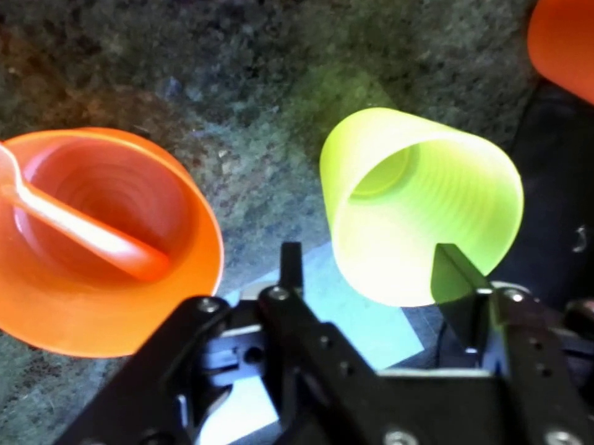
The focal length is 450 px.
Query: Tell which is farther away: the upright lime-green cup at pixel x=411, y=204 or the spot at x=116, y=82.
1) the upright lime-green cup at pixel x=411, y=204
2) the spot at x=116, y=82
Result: 1
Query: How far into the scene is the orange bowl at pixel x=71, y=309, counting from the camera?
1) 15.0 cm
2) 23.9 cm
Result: 2
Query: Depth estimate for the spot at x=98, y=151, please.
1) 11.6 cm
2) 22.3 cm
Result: 2
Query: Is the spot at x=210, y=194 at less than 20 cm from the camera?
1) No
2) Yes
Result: 1
